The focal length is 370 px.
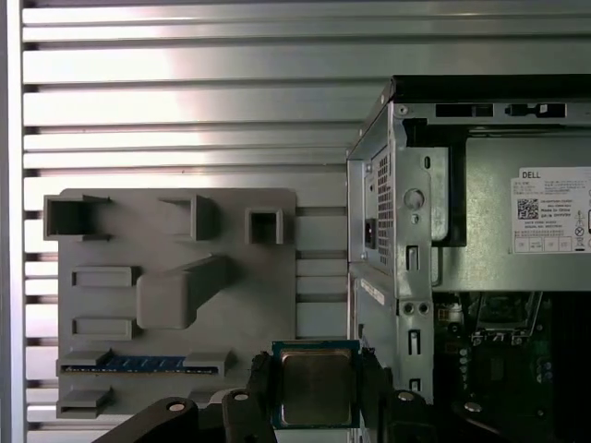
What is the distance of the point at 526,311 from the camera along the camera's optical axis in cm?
31.8

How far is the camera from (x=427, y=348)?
0.164 metres

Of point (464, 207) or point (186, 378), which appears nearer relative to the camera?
point (464, 207)

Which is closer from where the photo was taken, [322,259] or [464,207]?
[464,207]

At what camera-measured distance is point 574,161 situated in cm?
17.8

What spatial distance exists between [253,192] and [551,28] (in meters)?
0.315

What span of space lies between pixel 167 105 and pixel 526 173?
29.6cm

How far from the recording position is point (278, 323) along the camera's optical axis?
331 millimetres

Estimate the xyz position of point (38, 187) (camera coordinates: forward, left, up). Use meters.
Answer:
(0.340, 0.243, 0.036)

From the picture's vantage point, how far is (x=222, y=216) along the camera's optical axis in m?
0.332

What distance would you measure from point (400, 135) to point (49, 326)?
356mm

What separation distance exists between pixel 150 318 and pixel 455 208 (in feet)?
0.532

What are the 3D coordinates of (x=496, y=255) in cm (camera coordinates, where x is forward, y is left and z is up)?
(17.8, -9.9, -1.4)

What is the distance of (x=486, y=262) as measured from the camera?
178 mm

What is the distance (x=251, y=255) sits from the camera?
330mm

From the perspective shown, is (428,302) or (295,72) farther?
(295,72)

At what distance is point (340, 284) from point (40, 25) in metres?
0.374

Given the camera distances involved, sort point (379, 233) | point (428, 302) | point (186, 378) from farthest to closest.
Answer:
point (186, 378) → point (379, 233) → point (428, 302)

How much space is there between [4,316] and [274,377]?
33.0 centimetres

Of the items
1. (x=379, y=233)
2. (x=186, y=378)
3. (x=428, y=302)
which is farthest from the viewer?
(x=186, y=378)

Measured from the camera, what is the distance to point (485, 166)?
0.178 metres

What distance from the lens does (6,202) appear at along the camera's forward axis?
0.341 m

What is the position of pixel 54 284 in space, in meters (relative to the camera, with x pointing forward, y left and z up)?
(0.340, 0.226, -0.055)
